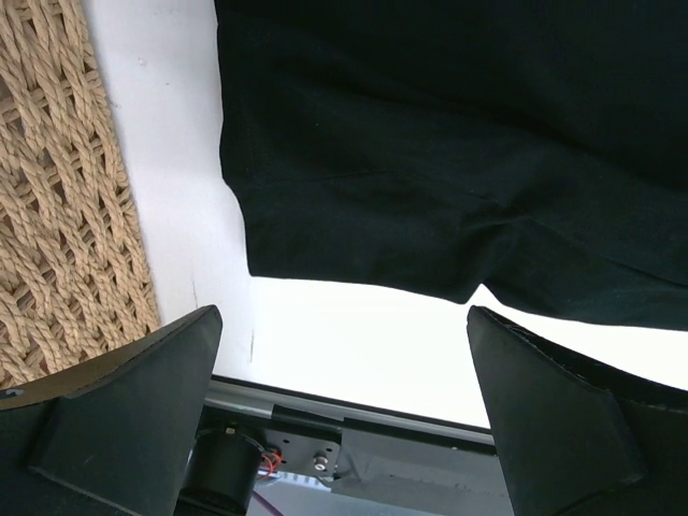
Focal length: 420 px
the black cloth located at (438,147) left/right of gripper: Right
the tan woven basket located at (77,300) lateral side relative to the gripper: Left
